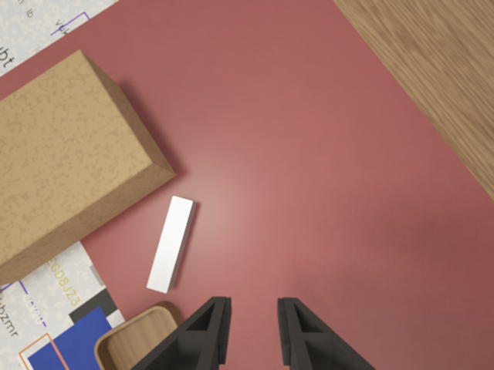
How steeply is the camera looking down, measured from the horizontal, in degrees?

83

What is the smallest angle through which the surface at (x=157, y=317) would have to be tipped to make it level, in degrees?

0

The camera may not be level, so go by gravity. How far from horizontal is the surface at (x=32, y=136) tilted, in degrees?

0

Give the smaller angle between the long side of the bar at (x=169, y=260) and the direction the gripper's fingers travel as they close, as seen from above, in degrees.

76

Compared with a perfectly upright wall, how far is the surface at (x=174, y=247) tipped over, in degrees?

89

